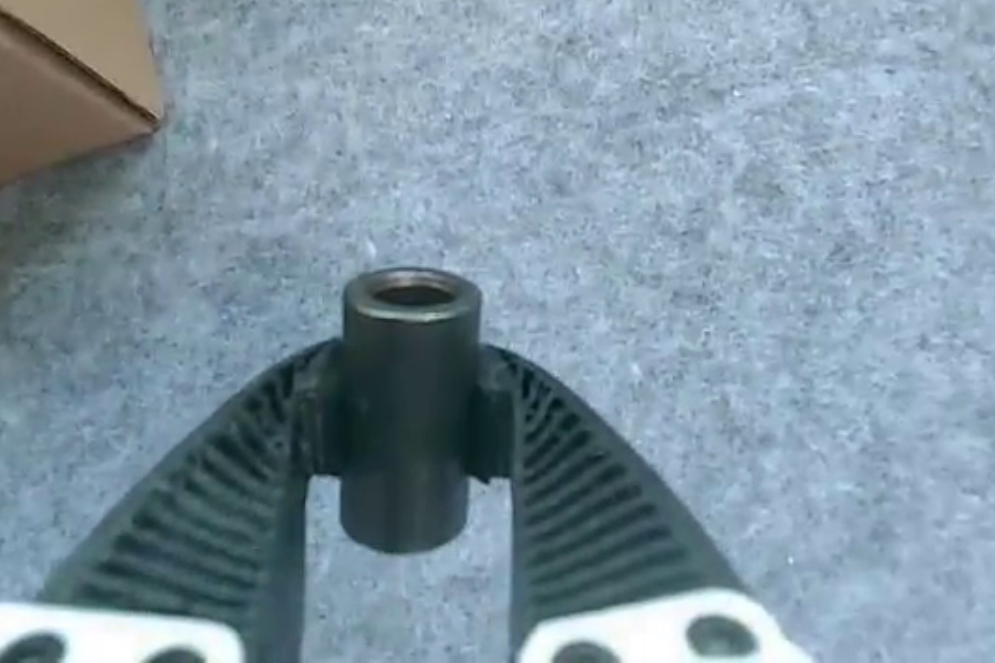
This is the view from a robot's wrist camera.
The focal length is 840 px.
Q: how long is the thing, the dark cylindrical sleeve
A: ~40 mm.
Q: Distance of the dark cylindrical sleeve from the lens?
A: ~114 mm.
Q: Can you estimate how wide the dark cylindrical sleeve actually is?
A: ~19 mm.
